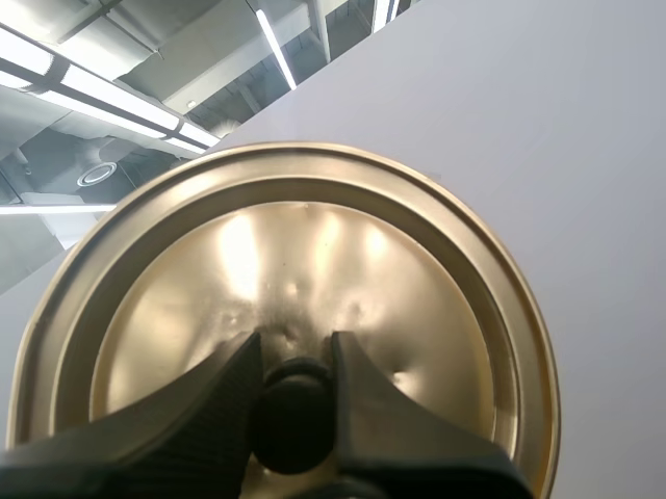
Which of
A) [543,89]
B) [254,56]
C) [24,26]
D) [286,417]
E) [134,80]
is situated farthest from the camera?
[254,56]

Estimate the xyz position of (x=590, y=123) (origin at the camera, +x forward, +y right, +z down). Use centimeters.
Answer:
(43.4, 27.1, -13.6)

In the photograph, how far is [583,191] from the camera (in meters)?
0.410

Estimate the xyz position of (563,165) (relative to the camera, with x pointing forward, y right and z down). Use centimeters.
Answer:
(42.4, 23.5, -8.7)

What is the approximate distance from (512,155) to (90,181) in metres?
2.491

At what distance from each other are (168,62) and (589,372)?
250.0 centimetres

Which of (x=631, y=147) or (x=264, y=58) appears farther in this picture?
(x=264, y=58)

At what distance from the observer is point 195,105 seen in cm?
269.6

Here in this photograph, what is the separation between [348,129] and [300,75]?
2.847 m

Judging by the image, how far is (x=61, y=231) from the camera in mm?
2266

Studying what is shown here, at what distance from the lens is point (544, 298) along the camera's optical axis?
38.4cm

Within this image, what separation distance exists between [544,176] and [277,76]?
9.628 feet

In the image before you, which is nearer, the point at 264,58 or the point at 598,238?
the point at 598,238

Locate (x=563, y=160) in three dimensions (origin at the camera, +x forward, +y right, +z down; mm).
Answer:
(426, 236, -93)

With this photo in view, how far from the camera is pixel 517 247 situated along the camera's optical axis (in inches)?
15.93

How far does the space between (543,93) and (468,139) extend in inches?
4.06

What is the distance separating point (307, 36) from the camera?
2.956 metres

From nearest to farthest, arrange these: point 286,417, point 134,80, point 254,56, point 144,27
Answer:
point 286,417 < point 144,27 < point 134,80 < point 254,56

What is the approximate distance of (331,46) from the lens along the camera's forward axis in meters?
2.963

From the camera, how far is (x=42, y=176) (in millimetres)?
2148

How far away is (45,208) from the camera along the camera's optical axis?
2.187m

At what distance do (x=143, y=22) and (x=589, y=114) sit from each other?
2.102 m

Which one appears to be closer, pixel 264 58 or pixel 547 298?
pixel 547 298
